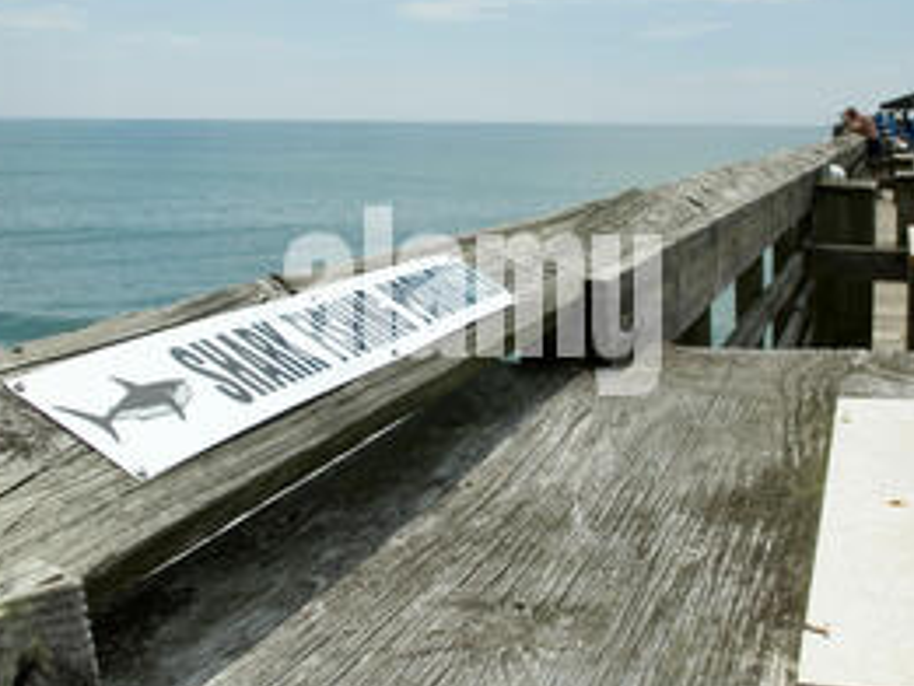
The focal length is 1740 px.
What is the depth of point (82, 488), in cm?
114.0
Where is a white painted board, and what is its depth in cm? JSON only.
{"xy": [253, 362], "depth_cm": 133.0}
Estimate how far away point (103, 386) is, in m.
1.21
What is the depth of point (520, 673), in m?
1.16
